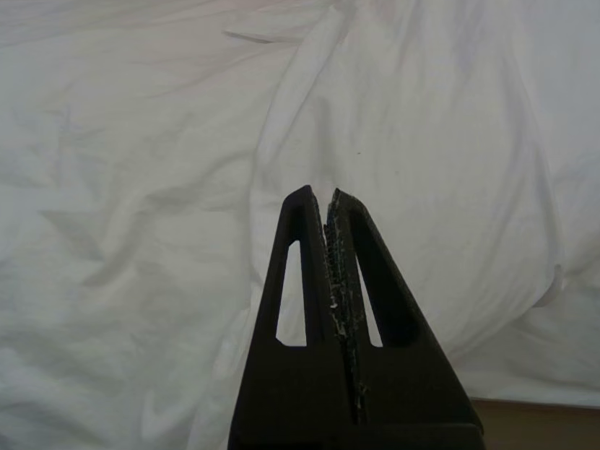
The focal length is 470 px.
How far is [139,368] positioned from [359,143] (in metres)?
0.275

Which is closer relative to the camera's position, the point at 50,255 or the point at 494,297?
the point at 494,297

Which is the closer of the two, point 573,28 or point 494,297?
point 494,297

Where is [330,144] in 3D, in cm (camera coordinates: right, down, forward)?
(2.4, -6.5, 37.6)

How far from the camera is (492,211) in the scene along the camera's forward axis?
34.4 centimetres

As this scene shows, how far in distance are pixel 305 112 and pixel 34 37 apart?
38.8cm

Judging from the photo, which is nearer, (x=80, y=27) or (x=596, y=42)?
(x=596, y=42)

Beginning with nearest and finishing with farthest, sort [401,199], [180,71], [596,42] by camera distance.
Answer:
[401,199] → [596,42] → [180,71]

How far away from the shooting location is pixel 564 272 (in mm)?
360

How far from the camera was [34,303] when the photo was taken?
40.5 cm

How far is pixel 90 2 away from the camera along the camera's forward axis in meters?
0.701

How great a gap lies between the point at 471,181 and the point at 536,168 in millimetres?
48

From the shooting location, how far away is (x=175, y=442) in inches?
16.21

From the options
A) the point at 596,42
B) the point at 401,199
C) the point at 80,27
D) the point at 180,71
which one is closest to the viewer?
the point at 401,199

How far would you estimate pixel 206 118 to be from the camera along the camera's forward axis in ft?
1.405

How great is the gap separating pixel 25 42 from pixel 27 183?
0.611 ft

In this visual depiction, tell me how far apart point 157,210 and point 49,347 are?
158 mm

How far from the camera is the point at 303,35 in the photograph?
0.549 meters

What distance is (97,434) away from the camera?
0.419 meters

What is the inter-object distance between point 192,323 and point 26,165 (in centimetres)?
20.4

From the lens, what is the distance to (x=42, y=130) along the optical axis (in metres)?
0.416

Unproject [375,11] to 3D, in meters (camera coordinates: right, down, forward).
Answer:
(0.074, -0.211, 0.461)

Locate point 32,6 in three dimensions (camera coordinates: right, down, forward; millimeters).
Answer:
(-396, -323, 674)
